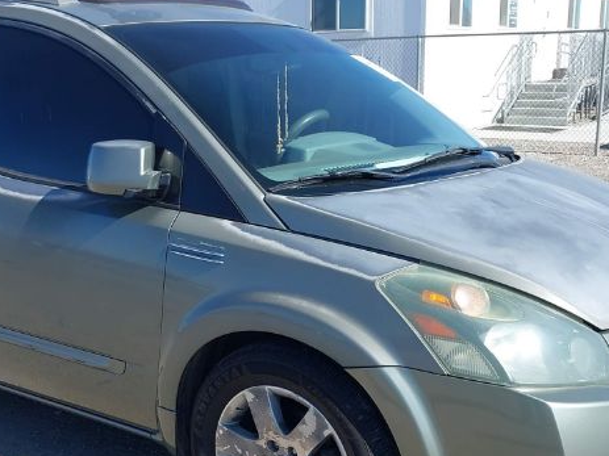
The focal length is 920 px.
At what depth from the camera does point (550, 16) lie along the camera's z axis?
2527 centimetres

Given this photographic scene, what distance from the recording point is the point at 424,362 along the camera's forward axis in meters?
2.66

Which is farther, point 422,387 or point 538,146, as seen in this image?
point 538,146

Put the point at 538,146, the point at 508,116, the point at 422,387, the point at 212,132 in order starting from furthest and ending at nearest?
1. the point at 508,116
2. the point at 538,146
3. the point at 212,132
4. the point at 422,387

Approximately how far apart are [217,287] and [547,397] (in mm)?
1088

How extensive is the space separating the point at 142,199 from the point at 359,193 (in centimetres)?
77

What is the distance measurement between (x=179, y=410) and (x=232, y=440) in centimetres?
26

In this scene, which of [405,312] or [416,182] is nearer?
[405,312]

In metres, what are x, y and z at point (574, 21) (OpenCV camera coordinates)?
(7.63, -5.85, 27.19)

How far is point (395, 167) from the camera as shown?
11.5ft

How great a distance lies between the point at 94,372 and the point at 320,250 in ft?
3.59

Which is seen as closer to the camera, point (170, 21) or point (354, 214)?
point (354, 214)

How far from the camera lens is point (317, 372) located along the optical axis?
284 centimetres

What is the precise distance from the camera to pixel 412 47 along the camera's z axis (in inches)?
747

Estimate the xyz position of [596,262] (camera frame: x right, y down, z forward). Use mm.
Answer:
(905, 109, 2936)

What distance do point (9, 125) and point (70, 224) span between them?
0.60m

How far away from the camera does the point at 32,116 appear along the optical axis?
3.63m

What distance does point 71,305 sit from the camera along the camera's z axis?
3.39 meters

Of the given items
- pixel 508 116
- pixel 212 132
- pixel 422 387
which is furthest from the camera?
pixel 508 116

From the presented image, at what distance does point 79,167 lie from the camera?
11.4ft

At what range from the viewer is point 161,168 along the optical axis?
326 cm

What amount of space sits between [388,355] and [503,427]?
376mm

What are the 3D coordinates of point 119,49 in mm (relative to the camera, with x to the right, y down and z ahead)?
(-700, -674, 3449)
